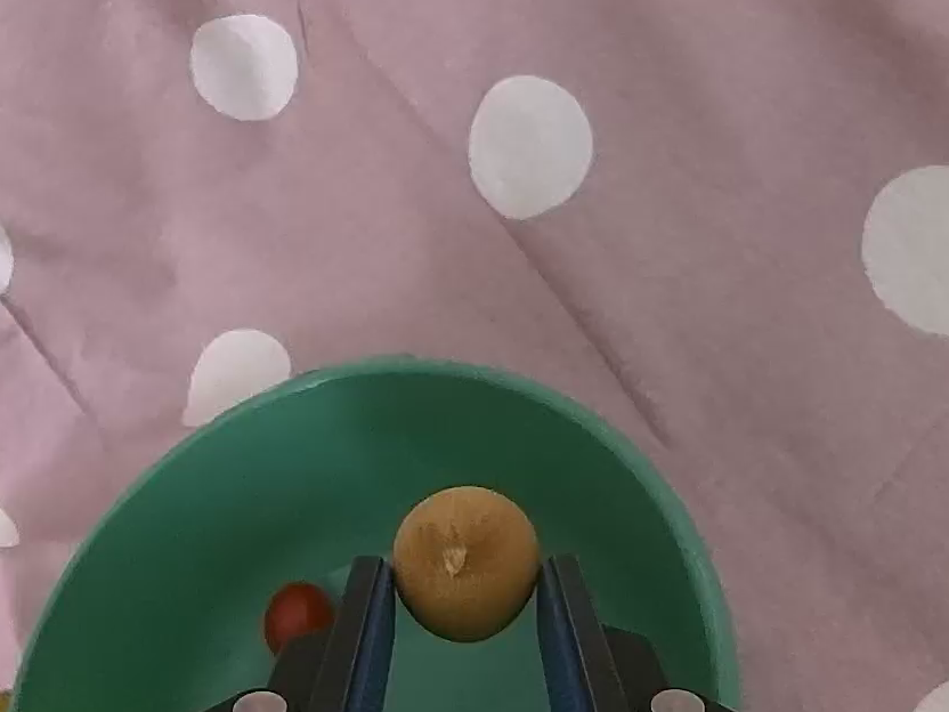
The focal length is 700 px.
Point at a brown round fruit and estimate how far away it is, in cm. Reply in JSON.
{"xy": [468, 560], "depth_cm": 11.3}
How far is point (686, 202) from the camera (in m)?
0.288
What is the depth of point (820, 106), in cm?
25.5
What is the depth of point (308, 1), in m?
0.349
